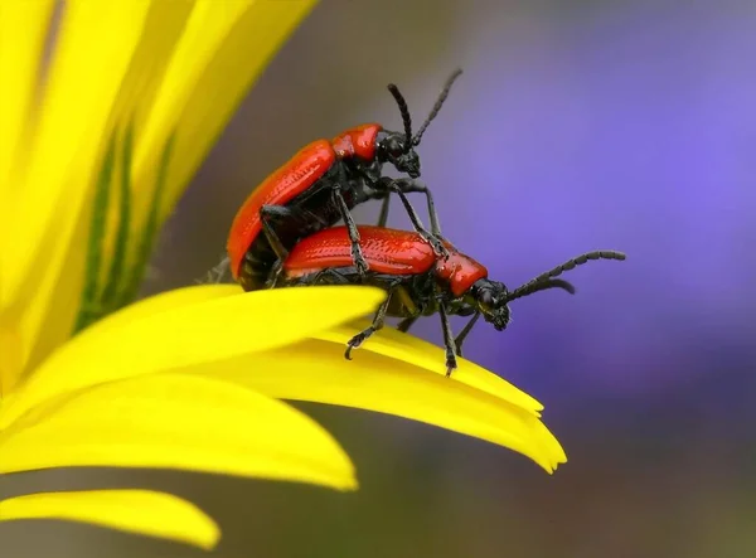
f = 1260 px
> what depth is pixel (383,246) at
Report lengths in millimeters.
It's about 48 mm away.
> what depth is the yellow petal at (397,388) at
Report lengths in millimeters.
It's about 41 mm away.
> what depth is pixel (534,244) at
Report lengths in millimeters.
It's about 57 mm away.
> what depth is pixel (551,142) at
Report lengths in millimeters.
It's about 59 mm away.
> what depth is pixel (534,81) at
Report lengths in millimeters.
It's about 60 mm away.
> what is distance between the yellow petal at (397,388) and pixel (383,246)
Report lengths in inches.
approx 0.3 in
